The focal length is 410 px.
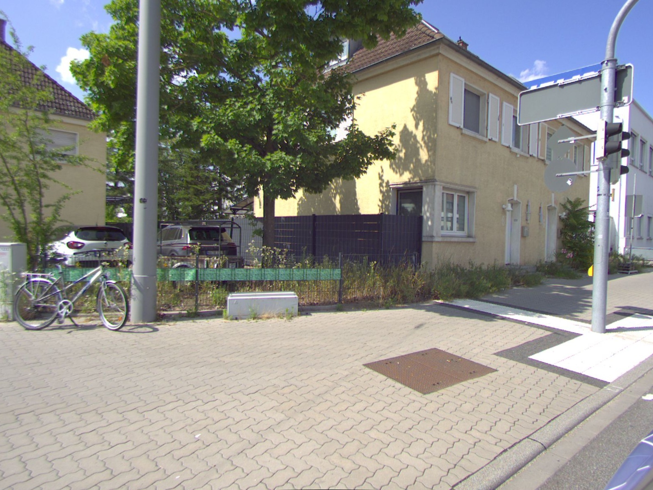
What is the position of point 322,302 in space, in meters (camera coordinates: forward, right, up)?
(7.34, -0.07, -1.00)

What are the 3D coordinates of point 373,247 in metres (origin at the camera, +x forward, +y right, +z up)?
(9.90, 1.14, -0.06)

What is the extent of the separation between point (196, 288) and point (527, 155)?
1202 cm

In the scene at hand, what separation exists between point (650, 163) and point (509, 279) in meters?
26.8

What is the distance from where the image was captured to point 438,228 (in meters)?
10.6

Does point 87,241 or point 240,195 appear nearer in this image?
point 240,195

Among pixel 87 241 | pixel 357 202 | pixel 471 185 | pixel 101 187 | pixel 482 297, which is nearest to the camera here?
pixel 482 297

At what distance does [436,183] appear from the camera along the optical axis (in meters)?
10.4

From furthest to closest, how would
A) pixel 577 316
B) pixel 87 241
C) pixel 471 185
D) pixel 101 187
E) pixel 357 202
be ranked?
pixel 101 187, pixel 357 202, pixel 471 185, pixel 87 241, pixel 577 316

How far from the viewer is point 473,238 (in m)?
11.7

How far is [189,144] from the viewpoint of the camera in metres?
8.99

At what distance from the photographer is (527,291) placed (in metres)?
10.0

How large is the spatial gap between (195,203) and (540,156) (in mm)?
27022

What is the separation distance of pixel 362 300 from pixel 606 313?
4712 mm

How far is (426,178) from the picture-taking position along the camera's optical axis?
10.6m

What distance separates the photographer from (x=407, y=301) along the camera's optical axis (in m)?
8.07

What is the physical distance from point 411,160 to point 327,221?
279 cm

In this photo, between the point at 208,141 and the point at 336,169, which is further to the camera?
the point at 336,169

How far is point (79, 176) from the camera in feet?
61.5

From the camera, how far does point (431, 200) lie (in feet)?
34.6

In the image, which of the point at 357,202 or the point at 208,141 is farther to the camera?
the point at 357,202

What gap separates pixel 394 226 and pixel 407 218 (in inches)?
22.0

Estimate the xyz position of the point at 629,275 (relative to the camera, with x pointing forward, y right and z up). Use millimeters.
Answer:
(14860, 11146, -1077)
